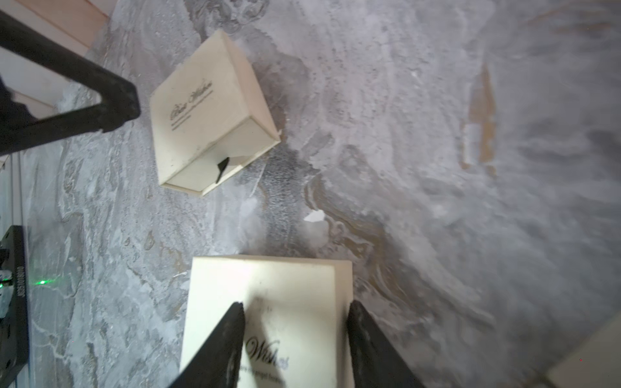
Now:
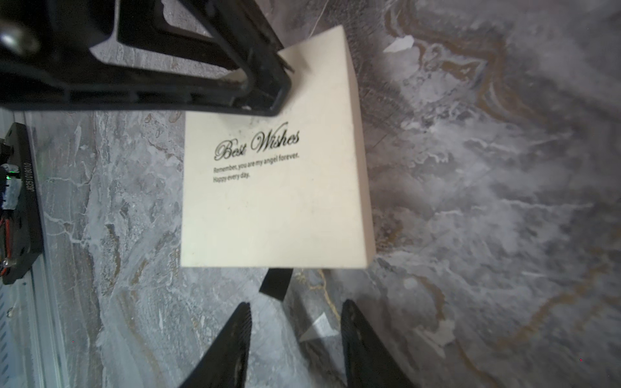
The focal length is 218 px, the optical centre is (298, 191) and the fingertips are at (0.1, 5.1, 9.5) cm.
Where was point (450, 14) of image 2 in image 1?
[348, 199]
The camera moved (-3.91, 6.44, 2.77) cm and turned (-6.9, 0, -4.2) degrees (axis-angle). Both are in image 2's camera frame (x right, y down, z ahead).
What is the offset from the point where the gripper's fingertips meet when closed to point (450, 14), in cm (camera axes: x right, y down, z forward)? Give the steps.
Match in image 1: (348, 199)
Lens distortion: small
With the camera's turn undone = (348, 199) rotated by (6.9, 0, 4.2) degrees = (348, 176)
Parallax in y = 176 − 14 = 162 px
Pixels from centre = 176 − 191 = -15 px
Depth = (focal length × move down − pixels from centre × move ahead) / parallax = (218 × 6.44 − (-15) × 2.77) / 162 = (1403.92 − (-41.55)) / 162 = 1445.47 / 162 = 8.9 cm
Right of the camera ≈ 6.3 cm
Down from the camera ≈ -6.8 cm
Offset = (right, down, depth) − fingertips = (6.3, -6.8, 8.9) − (0.1, 5.1, 9.5) = (6.2, -11.9, -0.6) cm
Between the fingers? no
